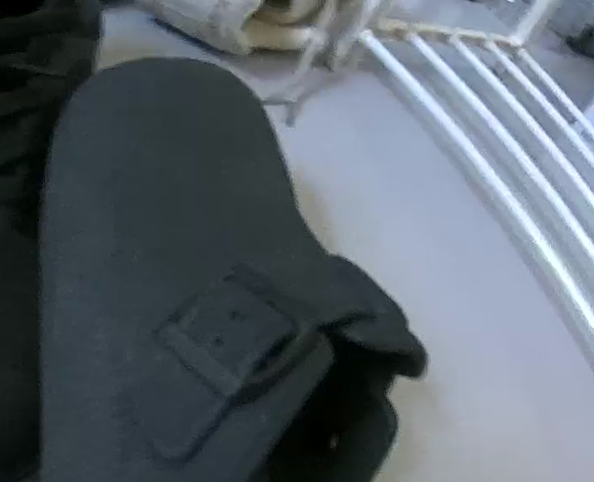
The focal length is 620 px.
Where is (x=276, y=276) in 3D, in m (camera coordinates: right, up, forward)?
(-0.006, -0.010, 0.173)

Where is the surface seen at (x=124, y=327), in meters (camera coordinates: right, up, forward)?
(-0.045, -0.022, 0.156)

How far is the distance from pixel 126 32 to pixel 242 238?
0.288 m

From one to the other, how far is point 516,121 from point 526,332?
0.884 ft

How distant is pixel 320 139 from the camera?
0.414m

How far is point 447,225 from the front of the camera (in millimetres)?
416

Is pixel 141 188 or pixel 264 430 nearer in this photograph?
pixel 264 430

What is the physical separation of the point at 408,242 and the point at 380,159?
0.072 meters

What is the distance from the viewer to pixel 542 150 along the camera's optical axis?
0.567m

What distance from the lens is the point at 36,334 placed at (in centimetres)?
18.6

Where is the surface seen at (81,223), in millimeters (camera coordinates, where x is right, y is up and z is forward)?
(-64, 6, 178)

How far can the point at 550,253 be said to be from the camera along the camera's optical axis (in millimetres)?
382

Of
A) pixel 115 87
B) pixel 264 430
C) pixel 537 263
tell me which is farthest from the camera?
pixel 537 263

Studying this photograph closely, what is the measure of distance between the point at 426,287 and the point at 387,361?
163 millimetres

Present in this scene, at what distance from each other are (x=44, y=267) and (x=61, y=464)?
0.210 feet

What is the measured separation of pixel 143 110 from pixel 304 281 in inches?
3.43

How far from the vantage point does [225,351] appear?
0.486 ft

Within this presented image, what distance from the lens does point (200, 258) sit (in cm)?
17.3

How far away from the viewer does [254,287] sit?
0.540 feet

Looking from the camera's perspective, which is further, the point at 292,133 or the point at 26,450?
the point at 292,133

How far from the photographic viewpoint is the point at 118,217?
17.8 cm

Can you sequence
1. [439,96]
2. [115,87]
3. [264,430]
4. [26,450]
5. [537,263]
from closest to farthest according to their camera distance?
[264,430] < [26,450] < [115,87] < [537,263] < [439,96]

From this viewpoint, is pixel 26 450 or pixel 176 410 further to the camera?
pixel 26 450
